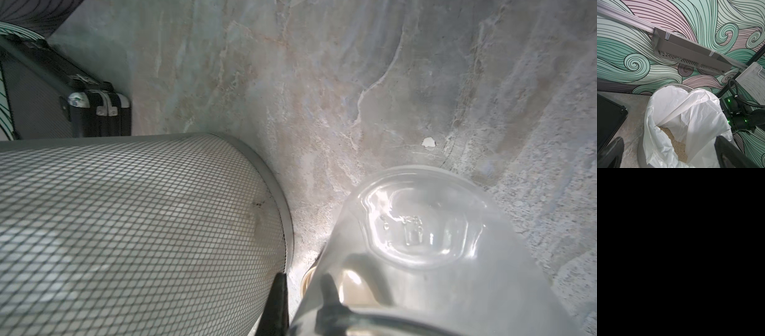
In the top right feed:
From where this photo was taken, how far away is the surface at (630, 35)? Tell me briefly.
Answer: About 399 mm.
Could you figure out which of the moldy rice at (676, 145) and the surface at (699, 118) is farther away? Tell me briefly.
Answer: The moldy rice at (676, 145).
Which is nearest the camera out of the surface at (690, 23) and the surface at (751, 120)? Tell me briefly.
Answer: It's the surface at (751, 120).
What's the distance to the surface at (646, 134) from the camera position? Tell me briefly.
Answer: Approximately 196 mm.
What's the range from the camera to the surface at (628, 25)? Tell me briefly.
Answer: The depth is 375 mm.
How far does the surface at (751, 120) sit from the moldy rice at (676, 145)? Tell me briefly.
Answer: I'd say 319 mm.
